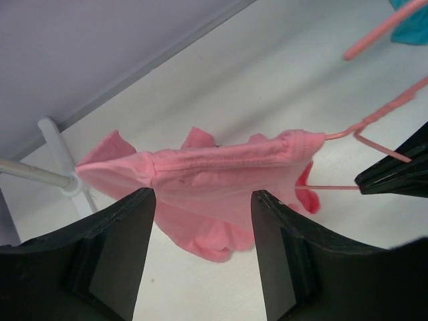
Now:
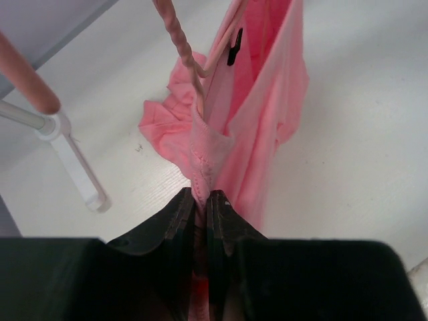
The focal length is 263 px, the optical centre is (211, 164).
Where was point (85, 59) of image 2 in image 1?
[109, 125]
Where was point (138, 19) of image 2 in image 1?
[157, 95]
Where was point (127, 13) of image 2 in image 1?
[148, 89]
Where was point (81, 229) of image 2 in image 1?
hidden
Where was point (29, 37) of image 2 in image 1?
[63, 103]
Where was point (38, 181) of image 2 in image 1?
hidden
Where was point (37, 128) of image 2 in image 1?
[62, 187]
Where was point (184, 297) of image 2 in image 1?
on the gripper
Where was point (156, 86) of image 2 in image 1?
hidden
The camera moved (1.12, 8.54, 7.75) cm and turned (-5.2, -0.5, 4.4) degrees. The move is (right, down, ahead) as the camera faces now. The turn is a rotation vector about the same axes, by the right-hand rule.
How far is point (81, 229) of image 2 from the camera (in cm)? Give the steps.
Match in image 1: hidden, so can't triangulate
Depth by eye ≈ 47.3 cm
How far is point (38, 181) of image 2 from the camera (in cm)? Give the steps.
Match in image 1: hidden, so can't triangulate
Depth by eye ≈ 50.3 cm
